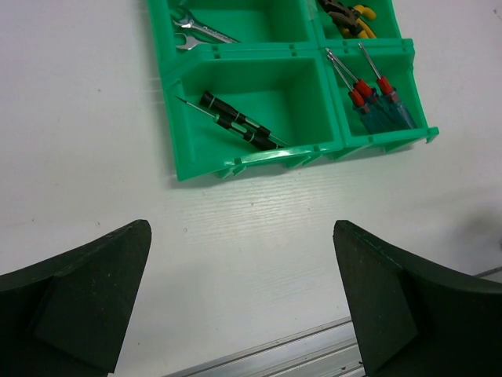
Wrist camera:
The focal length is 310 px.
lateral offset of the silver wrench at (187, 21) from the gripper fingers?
It's 8 centimetres left.
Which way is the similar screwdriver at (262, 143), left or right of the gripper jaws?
Right, that's it.
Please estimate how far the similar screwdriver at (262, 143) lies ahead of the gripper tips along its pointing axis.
20 centimetres from the fingertips.
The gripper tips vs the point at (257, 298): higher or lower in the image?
In the image, the gripper tips appear higher than the point at (257, 298).
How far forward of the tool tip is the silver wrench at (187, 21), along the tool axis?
33 centimetres forward.
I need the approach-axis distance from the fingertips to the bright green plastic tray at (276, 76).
It's 26 centimetres.
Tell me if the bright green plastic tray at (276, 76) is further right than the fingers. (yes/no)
yes
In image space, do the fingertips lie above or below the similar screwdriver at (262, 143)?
In the picture, the fingertips are below the similar screwdriver at (262, 143).
